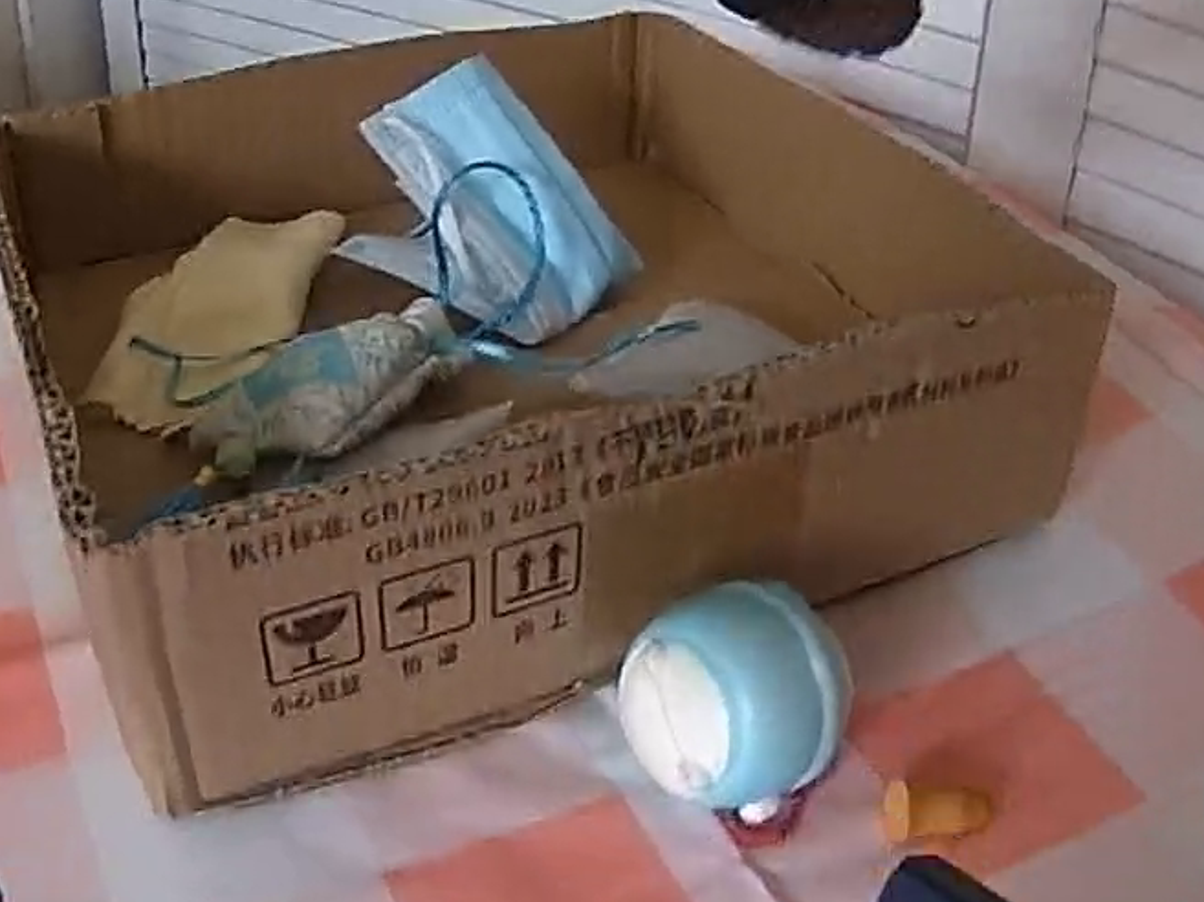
Measure the straight-line distance from the yellow cloth at [218, 296] to the teal sachet at [328, 396].
Answer: 8.7 centimetres
Test: the light-blue round toy at [732, 690] width greater than 3 centimetres?
Answer: yes
Which sits closer to the camera, the blue face mask at [503, 204] or the cardboard box at [603, 506], in this frame?
Answer: the cardboard box
